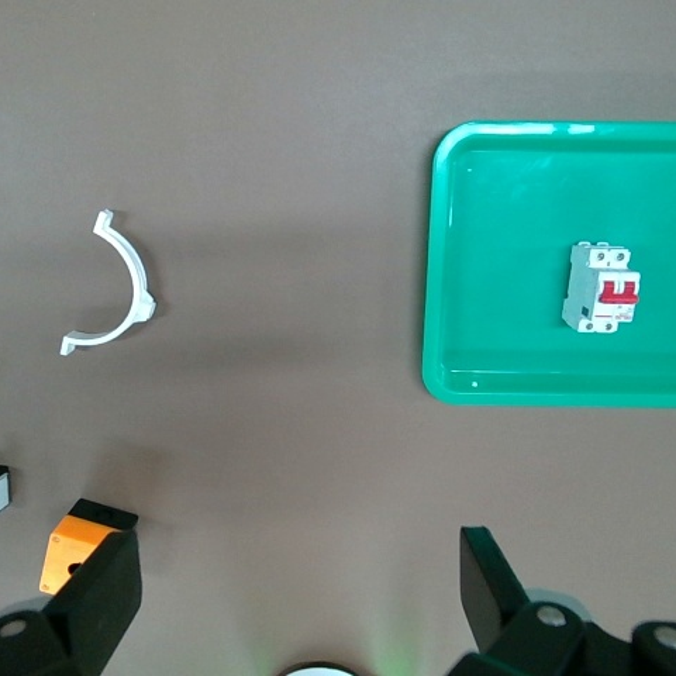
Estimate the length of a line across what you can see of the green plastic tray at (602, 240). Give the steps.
Physical size: about 26.5 cm
Edge pixels: (602, 404), (603, 123)
Apparent size = sqrt((603 - 602)^2 + (404 - 123)^2) = 281 px
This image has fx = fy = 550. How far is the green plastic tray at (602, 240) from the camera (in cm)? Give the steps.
Distance = focal length * physical size / apparent size = 550 * 26.5 / 281 = 51.9 cm
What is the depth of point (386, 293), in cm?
53.6
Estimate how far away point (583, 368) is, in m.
0.553
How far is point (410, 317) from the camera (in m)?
0.543
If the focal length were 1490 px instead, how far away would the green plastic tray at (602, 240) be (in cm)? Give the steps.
Distance = focal length * physical size / apparent size = 1490 * 26.5 / 281 = 140.5 cm
